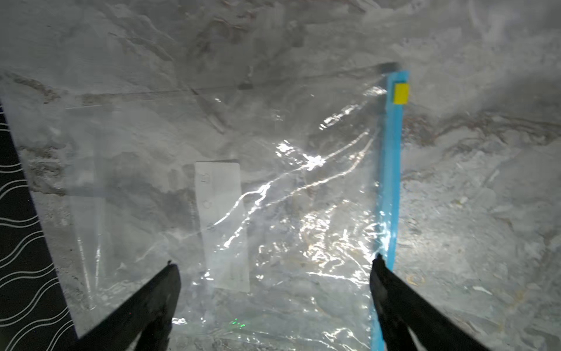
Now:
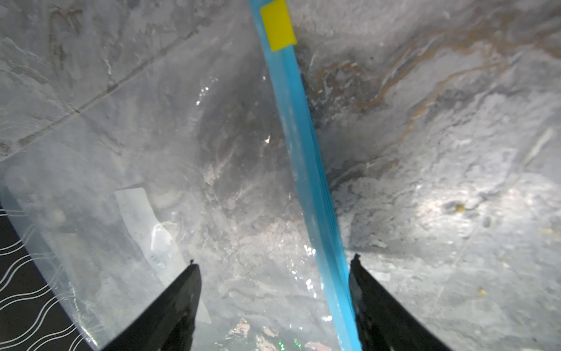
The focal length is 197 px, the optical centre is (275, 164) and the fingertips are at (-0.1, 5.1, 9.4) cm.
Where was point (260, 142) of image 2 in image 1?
[355, 148]
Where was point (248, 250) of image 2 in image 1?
[315, 223]
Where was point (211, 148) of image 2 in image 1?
[316, 145]
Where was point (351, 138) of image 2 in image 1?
[412, 157]
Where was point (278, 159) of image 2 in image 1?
[363, 161]
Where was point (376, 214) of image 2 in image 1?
[415, 202]
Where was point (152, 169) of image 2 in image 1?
[252, 151]
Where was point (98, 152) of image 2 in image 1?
[197, 126]
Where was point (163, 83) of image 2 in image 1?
[296, 96]
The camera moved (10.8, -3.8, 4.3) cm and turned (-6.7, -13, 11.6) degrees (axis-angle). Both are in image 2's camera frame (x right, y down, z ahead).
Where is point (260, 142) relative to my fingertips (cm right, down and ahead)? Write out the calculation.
Match in image 1: (355, 148)
Lens distortion: small
Corrected for the turn = (355, 148) rotated by (6.7, 13, -11.6) degrees = (407, 97)
Disparity in x = 407 - 260 = 147 px
Pixels from centre = 407 - 275 = 132 px
Depth = (focal length * move right - pixels from centre * move ahead) / disparity = (197 * 10.8 - 132 * 4.3) / 147 = (2127.6 - 567.6) / 147 = 1560 / 147 = 10.6 cm
Right of the camera = (x - centre x) * depth / focal length = (260 - 275) * 10.6 / 197 = -0.8 cm
Down from the camera = (y - centre y) * depth / focal length = (142 - 164) * 10.6 / 197 = -1.2 cm
Offset = (right, down, depth) - fingertips = (-0.8, -1.2, 10.6) - (-0.1, 5.1, 9.4) = (-0.7, -6.3, 1.2) cm
Between the fingers? no
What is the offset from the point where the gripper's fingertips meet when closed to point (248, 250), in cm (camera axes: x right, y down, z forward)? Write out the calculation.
Match in image 1: (315, 223)
Lens distortion: small
Corrected for the turn = (315, 223) rotated by (6.7, 13, -11.6) degrees = (372, 188)
Disparity in x = 372 - 248 = 124 px
Pixels from centre = 372 - 275 = 97 px
Depth = (focal length * move right - pixels from centre * move ahead) / disparity = (197 * 10.8 - 97 * 4.3) / 124 = (2127.6 - 417.1) / 124 = 1710.5 / 124 = 13.8 cm
Right of the camera: about -1.9 cm
Down from the camera: about 5.6 cm
Offset = (right, down, depth) - fingertips = (-1.9, 5.6, 13.8) - (-0.1, 5.1, 9.4) = (-1.8, 0.5, 4.4) cm
Between the fingers? no
